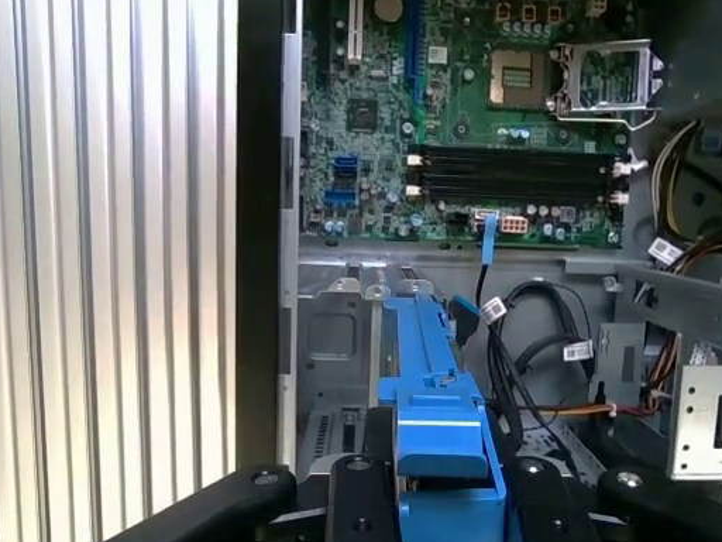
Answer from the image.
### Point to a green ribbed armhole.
Not in view

### Range to the spot at pixel column 27, row 212? No need to be exact. Spell it out.
Seventeen inches

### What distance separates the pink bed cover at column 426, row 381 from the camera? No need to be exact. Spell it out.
No pink bed cover visible

### Point to a green board.
column 475, row 71

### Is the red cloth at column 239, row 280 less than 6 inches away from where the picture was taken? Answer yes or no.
Red cloth not visible

### Distance from camera to the spot at pixel column 306, row 242 minus distance to the spot at pixel column 391, row 479: what is it? No need to be exact. Spell it out.
Twelve inches

